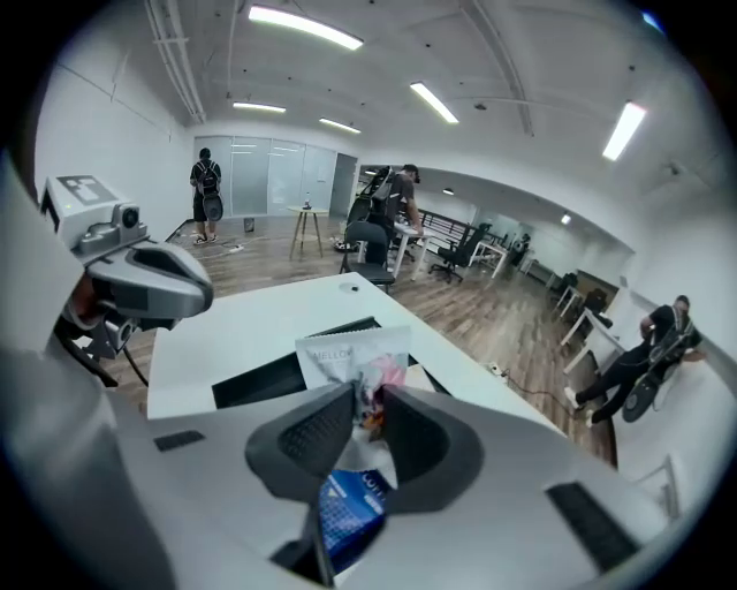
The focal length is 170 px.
Question: Let me check the distance from the point at (x=263, y=360) to the point at (x=321, y=156).
A: 1257.1 centimetres B: 890.9 centimetres C: 631.4 centimetres
Answer: C

Question: Is the point at (x=321, y=156) at a shallower depth than the point at (x=261, y=349)?
A: No B: Yes
Answer: A

Question: Where along the depth axis is the point at (x=263, y=360), counting from the camera?
A: 14.6 centimetres B: 27.7 centimetres
Answer: B

